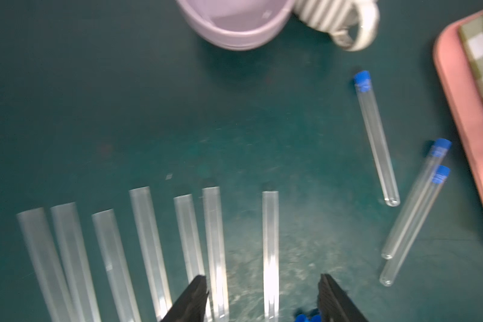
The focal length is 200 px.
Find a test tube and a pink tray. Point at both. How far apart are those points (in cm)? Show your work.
Test tube: pixel (364, 91), depth: about 24.9 cm
Pink tray: pixel (451, 61), depth: about 25.4 cm
Offset across the image: about 11.8 cm
Depth offset = 25.4 - 24.9 = 0.5 cm
Distance = sqrt(offset across the image^2 + depth offset^2) = sqrt(11.8^2 + 0.5^2) = 11.8 cm
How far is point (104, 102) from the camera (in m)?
0.218
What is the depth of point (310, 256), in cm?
24.6
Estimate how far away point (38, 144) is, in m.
0.211
